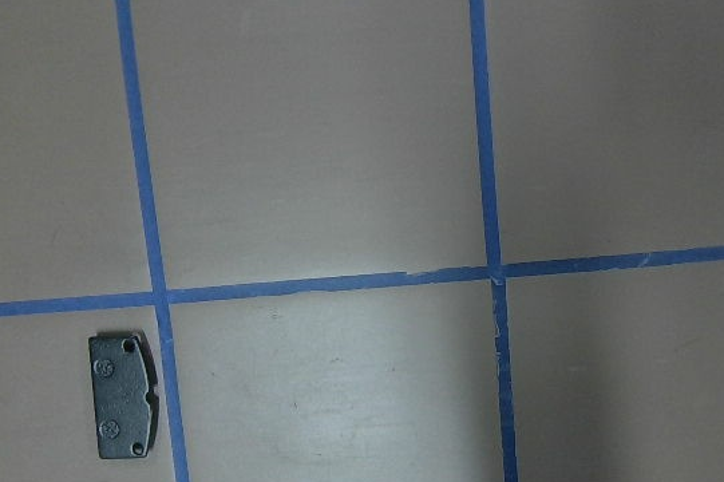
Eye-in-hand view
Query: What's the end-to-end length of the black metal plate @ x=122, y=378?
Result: My estimate is 9.0 centimetres.
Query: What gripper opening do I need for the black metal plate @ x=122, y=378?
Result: Approximately 4.2 centimetres.
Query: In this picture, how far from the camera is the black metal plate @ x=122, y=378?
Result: Its depth is about 44.2 centimetres.
